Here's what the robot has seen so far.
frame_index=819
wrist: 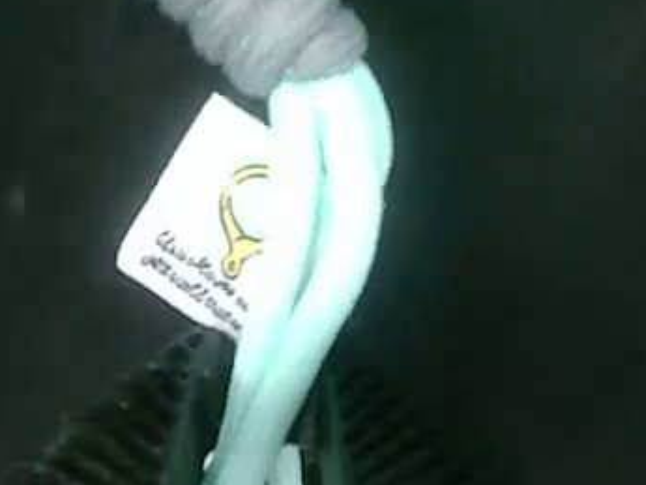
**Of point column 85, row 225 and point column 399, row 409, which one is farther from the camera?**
Point column 85, row 225

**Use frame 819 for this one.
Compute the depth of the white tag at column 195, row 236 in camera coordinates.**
Approx. 0.134 meters

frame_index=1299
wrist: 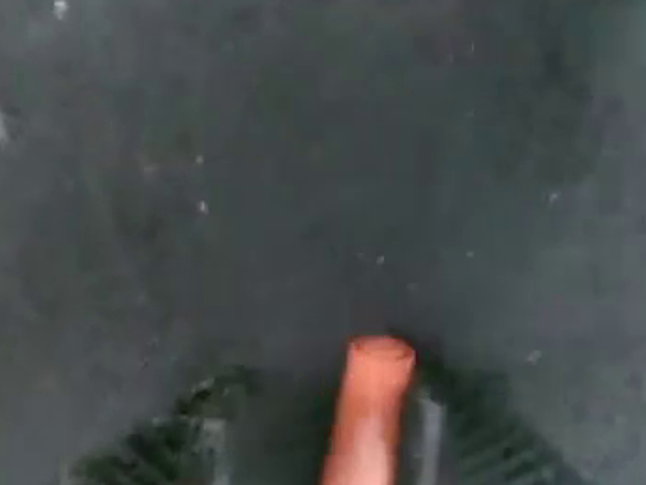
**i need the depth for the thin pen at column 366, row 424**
Approx. 0.121 meters

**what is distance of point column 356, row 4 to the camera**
Approx. 0.109 meters

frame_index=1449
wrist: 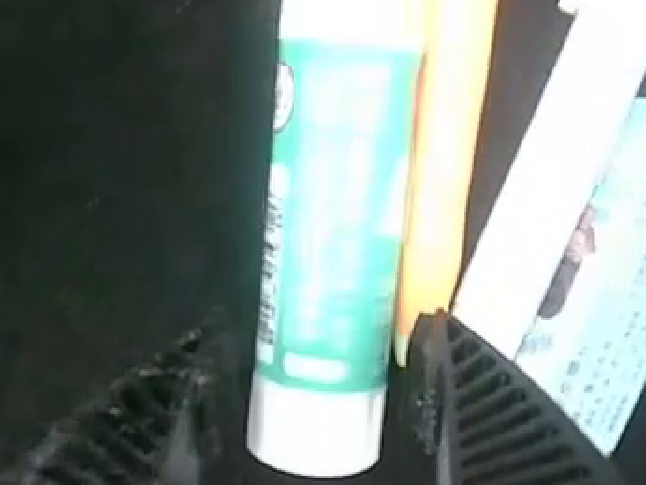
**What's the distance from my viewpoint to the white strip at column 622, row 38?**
Approx. 0.120 meters

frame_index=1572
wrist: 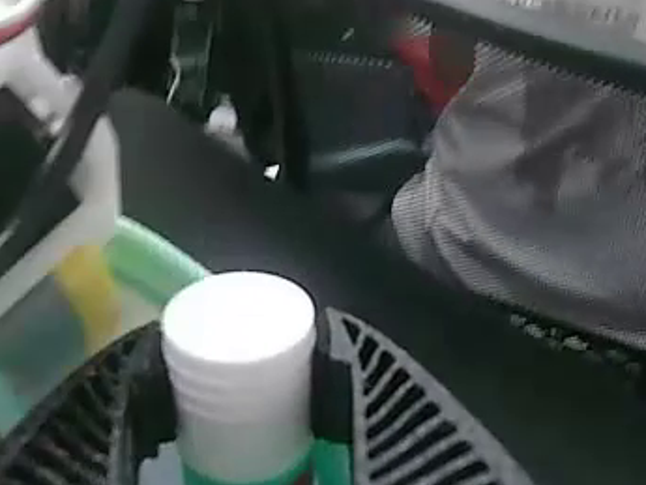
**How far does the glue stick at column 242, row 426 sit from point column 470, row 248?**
Approx. 0.626 meters

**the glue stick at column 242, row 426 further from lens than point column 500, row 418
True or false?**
False

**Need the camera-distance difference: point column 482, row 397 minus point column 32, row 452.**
Approx. 0.363 meters

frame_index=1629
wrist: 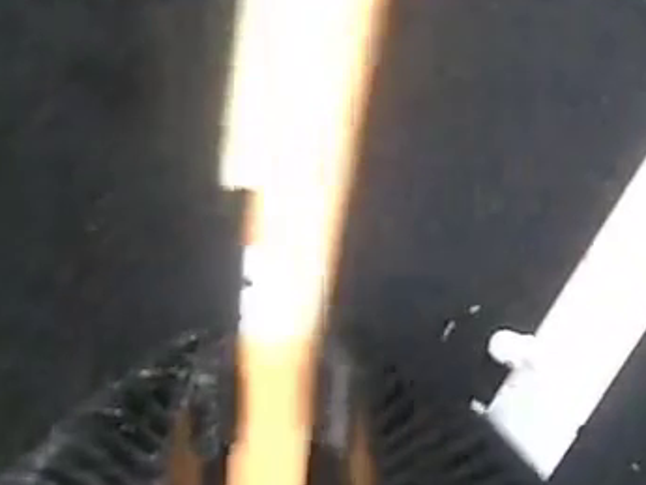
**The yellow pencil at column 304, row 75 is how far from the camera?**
Approx. 0.113 meters

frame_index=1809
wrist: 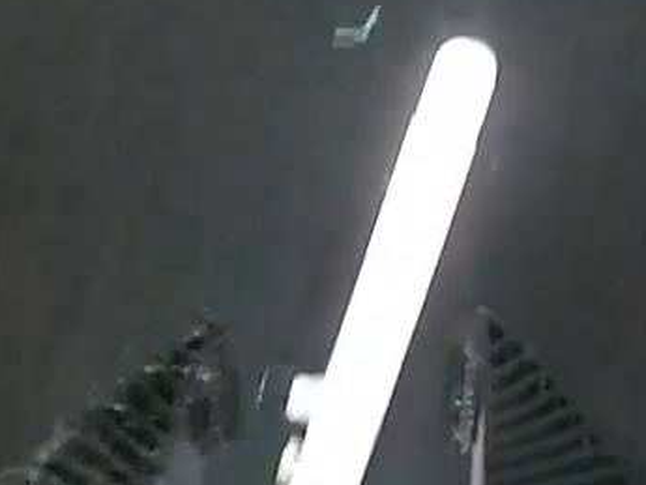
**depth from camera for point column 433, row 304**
Approx. 0.158 meters

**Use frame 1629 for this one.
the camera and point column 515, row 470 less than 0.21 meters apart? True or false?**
True

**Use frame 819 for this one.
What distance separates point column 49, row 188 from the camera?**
Approx. 0.132 meters

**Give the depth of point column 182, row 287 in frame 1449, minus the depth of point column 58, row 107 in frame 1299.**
0.022 meters

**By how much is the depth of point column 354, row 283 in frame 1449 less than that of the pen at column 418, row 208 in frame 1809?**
0.025 meters

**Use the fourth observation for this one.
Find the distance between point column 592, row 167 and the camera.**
Approx. 0.616 meters

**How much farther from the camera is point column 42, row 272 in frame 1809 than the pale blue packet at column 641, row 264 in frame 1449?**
0.030 meters

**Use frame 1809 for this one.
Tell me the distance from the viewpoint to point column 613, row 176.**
Approx. 0.156 meters

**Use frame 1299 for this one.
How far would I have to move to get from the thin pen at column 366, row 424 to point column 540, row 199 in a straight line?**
Approx. 0.040 meters

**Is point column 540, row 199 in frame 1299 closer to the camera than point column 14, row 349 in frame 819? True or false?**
True

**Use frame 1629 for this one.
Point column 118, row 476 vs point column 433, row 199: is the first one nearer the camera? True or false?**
True

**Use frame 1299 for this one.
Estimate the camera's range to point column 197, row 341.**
Approx. 0.130 meters

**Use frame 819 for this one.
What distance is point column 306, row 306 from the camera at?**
Approx. 0.116 meters

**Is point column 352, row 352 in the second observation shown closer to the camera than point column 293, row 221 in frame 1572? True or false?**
True

